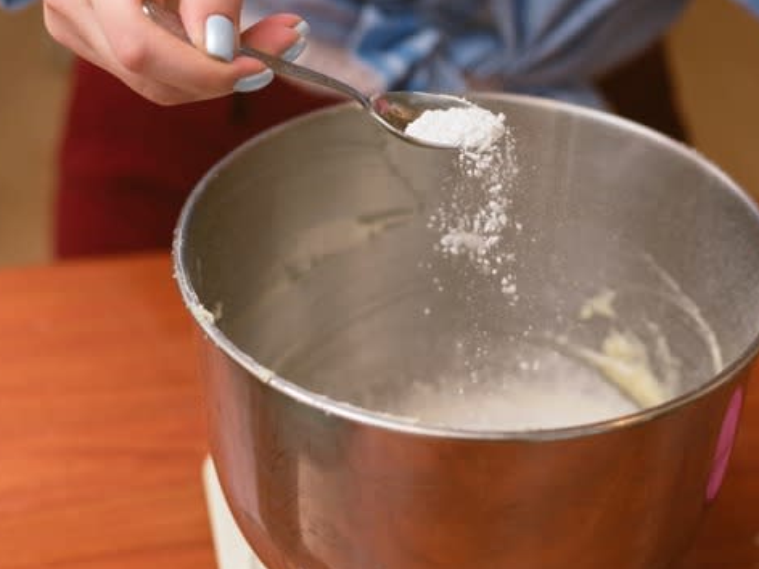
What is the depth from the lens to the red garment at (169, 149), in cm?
101.0
